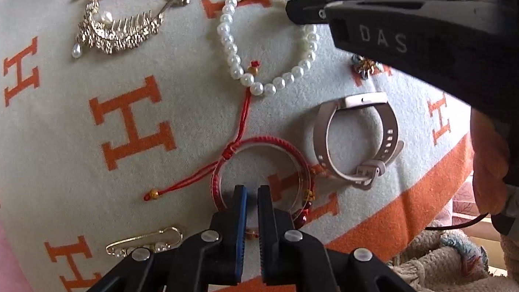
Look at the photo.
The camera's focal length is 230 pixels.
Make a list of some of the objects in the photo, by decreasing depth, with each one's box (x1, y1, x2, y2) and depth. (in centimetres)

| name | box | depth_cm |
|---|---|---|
| beige fitness tracker | [313, 92, 404, 190] | 13.6 |
| silver hair clip | [106, 226, 183, 258] | 10.9 |

